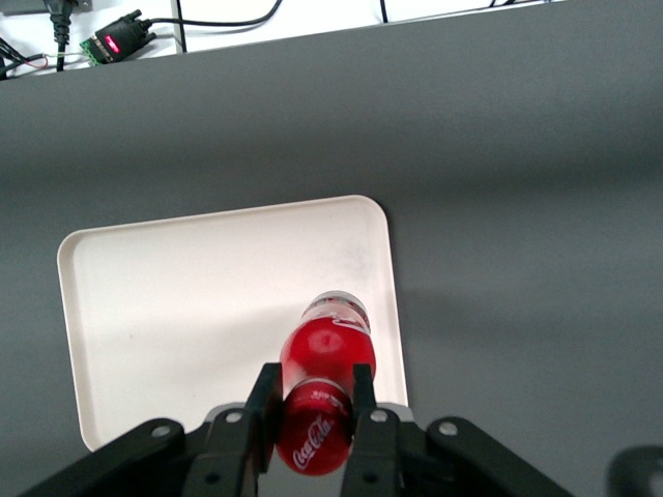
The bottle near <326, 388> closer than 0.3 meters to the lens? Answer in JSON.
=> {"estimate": true}
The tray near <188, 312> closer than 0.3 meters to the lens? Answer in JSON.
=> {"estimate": false}
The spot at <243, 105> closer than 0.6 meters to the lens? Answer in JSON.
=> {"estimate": true}
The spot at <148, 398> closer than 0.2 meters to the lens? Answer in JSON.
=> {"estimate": false}
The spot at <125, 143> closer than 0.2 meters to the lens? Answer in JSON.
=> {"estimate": false}
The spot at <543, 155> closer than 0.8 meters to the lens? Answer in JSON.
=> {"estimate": true}
